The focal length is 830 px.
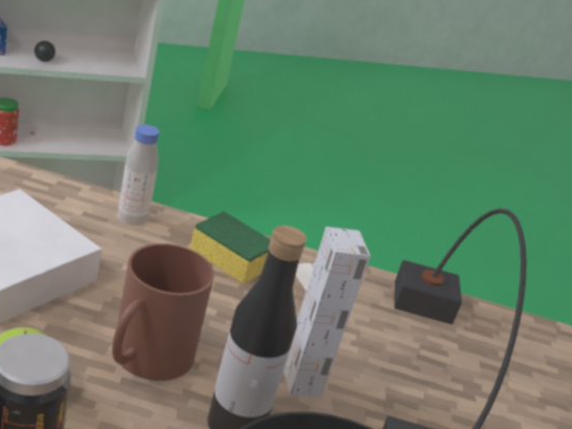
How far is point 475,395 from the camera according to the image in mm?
982

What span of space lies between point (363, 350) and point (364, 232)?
6.130 feet

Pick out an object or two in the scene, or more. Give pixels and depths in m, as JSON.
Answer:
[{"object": "mug", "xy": [162, 314], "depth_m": 0.827}, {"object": "bottle", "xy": [258, 340], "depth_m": 0.757}, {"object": "box", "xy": [6, 254], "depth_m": 0.915}]

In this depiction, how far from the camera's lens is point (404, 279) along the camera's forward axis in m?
1.08

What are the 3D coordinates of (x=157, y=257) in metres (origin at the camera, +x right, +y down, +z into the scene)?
(-0.138, 0.046, 0.893)

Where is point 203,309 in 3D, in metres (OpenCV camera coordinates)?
(-0.085, 0.098, 0.856)

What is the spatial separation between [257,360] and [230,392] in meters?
0.05

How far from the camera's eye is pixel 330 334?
867 mm

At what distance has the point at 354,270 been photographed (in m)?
0.83

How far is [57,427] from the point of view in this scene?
66.7cm

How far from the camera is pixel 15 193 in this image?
102.4 centimetres

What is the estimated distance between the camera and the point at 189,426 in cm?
82.9

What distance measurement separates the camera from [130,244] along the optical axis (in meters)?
1.07
